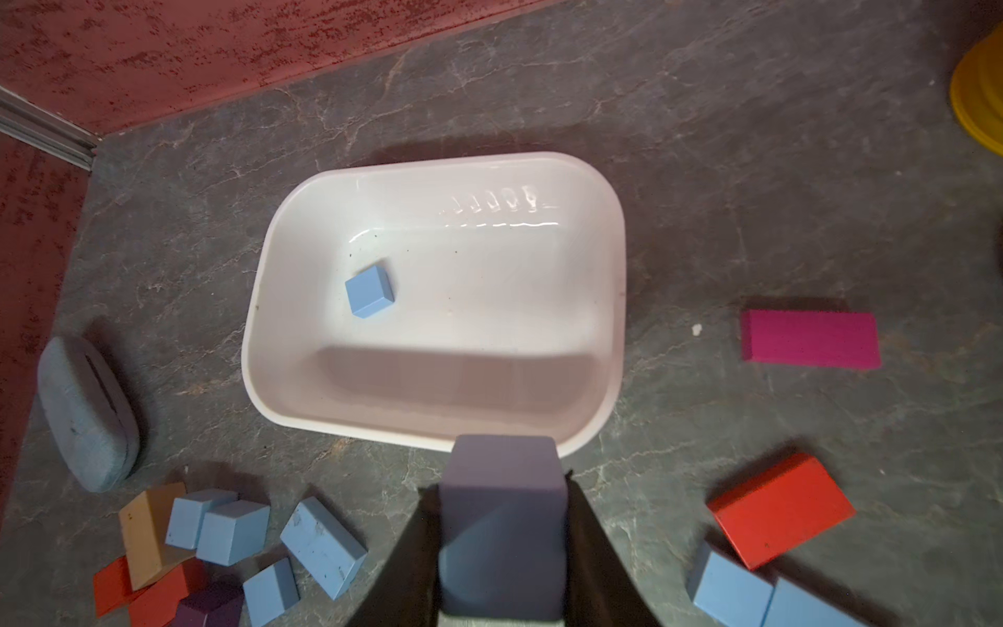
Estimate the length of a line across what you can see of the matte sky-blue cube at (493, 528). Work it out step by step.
Actual size ≈ 2.9 cm
Edge pixels: (440, 528), (566, 529)
Size in the image = √((566 - 440)² + (529 - 528)²) = 126 px
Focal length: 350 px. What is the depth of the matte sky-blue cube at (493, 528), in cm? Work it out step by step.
Depth = focal length × actual size / size in the image = 350 × 2.9 / 126 = 8.1 cm
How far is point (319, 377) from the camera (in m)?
0.272
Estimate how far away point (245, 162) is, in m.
0.375
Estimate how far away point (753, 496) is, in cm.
19.1
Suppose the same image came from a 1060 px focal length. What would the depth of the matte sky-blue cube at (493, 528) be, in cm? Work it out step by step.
Depth = focal length × actual size / size in the image = 1060 × 2.9 / 126 = 24.4 cm
